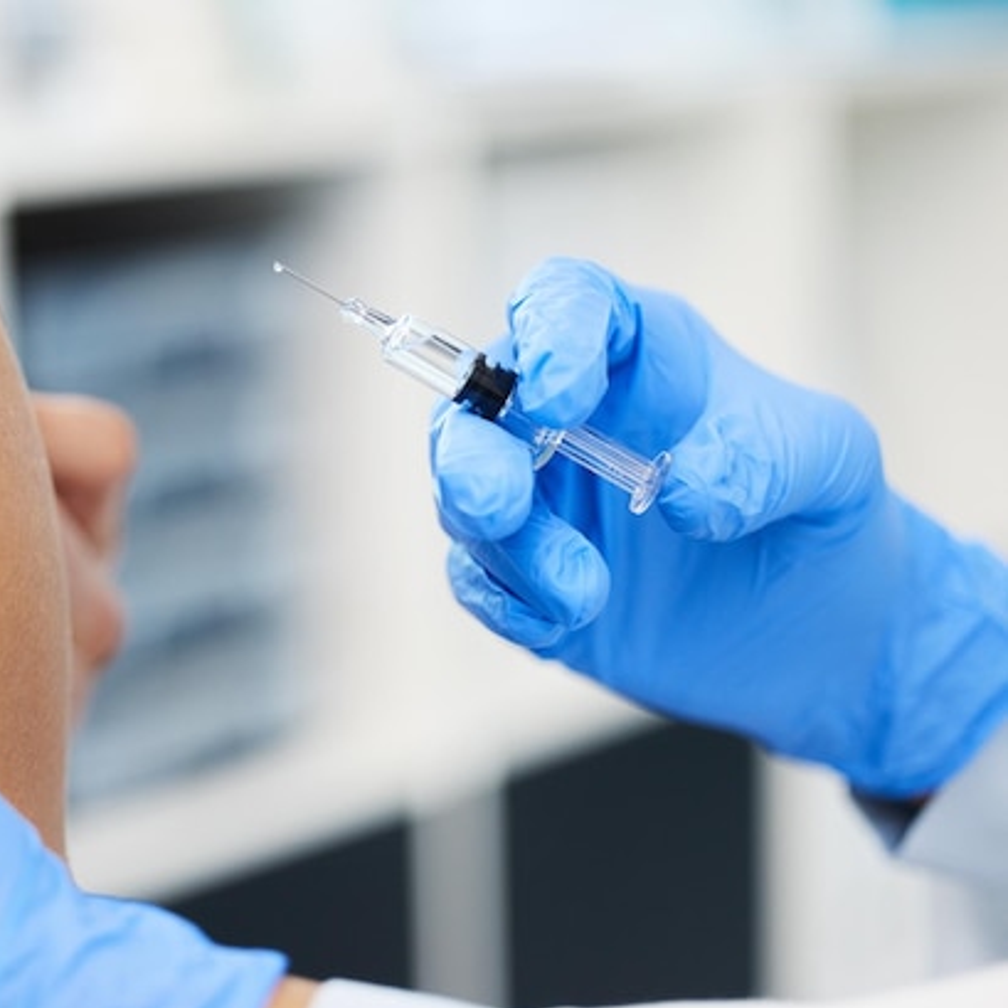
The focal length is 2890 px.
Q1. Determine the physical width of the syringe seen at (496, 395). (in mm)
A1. 11mm

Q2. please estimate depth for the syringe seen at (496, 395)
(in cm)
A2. 58cm

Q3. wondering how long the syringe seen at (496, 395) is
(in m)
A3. 0.09m

